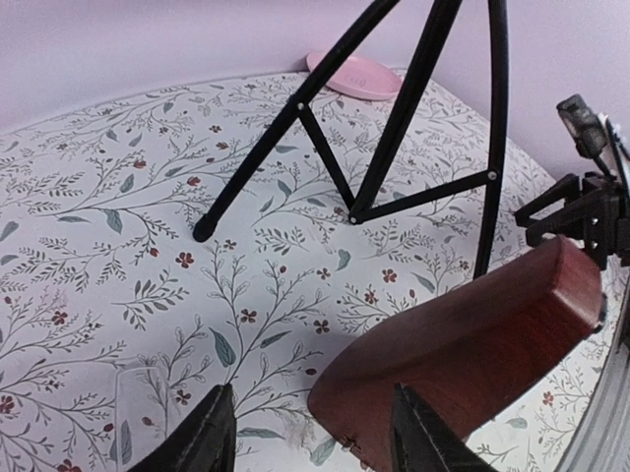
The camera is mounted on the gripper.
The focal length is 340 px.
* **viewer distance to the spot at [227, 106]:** 467 millimetres
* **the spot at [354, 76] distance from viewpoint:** 629 millimetres
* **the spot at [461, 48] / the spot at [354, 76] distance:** 337 millimetres
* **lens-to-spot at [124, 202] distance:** 315 millimetres
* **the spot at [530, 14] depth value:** 528 millimetres
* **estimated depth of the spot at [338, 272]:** 319 millimetres
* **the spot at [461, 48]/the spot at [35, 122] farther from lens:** the spot at [461, 48]
